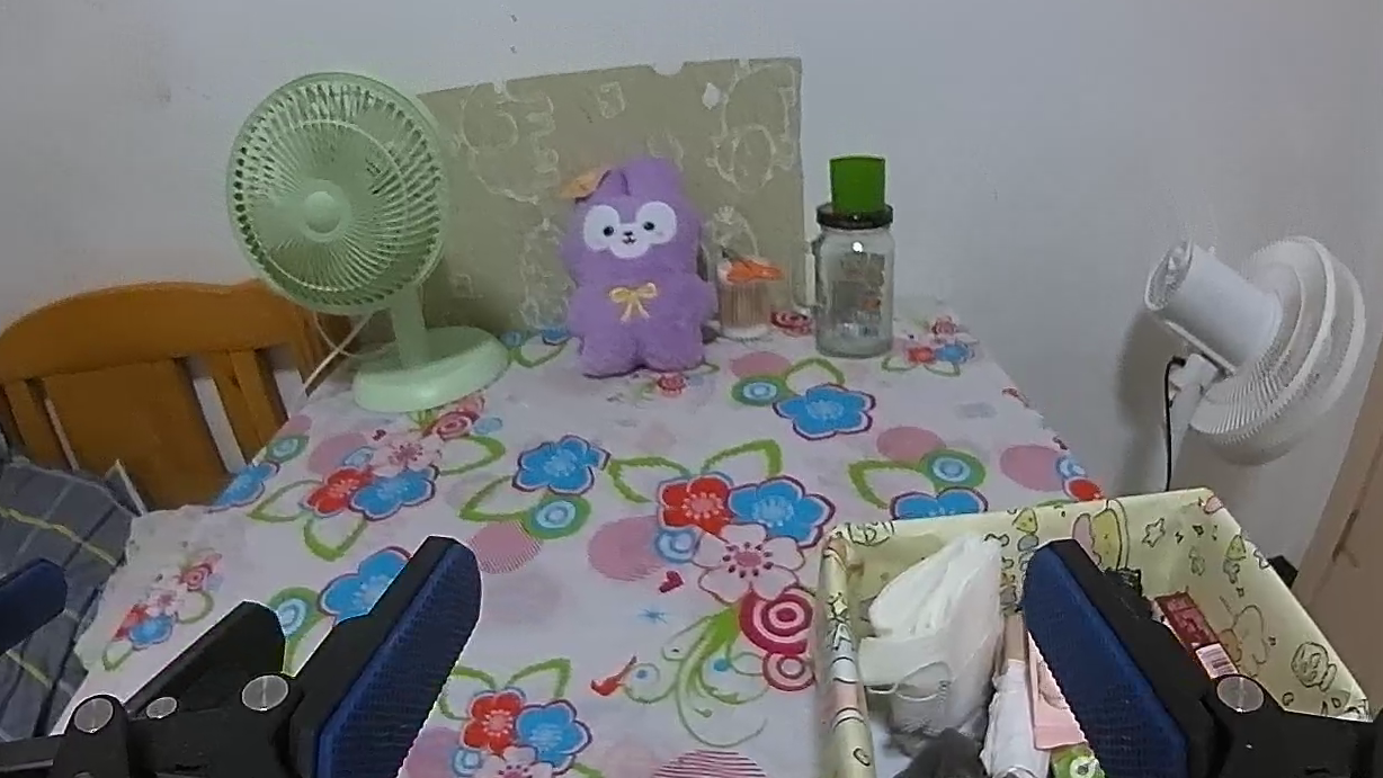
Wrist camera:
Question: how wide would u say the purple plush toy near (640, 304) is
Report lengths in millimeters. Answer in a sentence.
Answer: The real-world width of the purple plush toy near (640, 304) is close to 125 mm.

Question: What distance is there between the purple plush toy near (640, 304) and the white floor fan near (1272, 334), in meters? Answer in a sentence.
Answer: The distance from the purple plush toy near (640, 304) to the white floor fan near (1272, 334) is 0.696 m.

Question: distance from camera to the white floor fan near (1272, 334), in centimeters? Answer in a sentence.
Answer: The distance from the camera to the white floor fan near (1272, 334) is 62.7 cm.

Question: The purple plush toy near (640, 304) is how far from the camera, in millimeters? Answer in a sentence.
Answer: The estimated depth of the purple plush toy near (640, 304) from the camera is 636 mm.

